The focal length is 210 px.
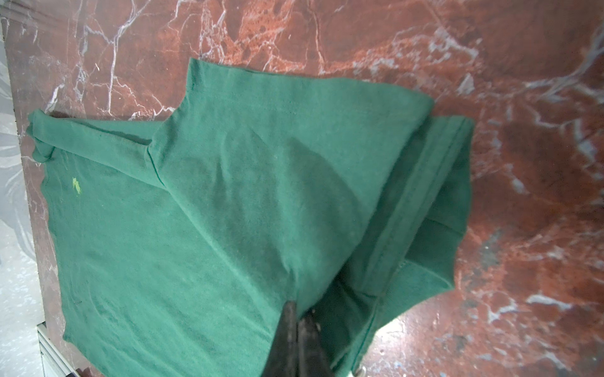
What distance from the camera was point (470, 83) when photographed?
0.11 meters

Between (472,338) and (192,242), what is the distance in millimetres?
214

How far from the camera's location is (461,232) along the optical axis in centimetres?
11.5

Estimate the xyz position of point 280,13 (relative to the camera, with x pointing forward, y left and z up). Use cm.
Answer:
(15.0, 1.0, 11.6)

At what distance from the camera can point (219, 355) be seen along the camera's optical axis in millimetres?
200

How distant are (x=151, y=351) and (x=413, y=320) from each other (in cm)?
31.3

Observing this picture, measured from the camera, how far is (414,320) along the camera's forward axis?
131mm

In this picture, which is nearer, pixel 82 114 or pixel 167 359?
pixel 167 359

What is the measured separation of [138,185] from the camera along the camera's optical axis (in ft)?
0.82

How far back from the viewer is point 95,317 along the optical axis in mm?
354

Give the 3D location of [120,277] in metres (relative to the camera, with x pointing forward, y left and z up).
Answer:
(0.291, 0.237, -0.112)

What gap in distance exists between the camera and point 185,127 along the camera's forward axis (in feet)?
0.66

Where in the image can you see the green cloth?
[261, 183]

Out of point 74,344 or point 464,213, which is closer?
point 464,213

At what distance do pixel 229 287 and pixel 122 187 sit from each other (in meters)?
0.20

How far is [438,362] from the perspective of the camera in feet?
0.42

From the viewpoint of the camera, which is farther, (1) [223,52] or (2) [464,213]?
(1) [223,52]

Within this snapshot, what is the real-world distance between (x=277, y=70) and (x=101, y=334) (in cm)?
47.4
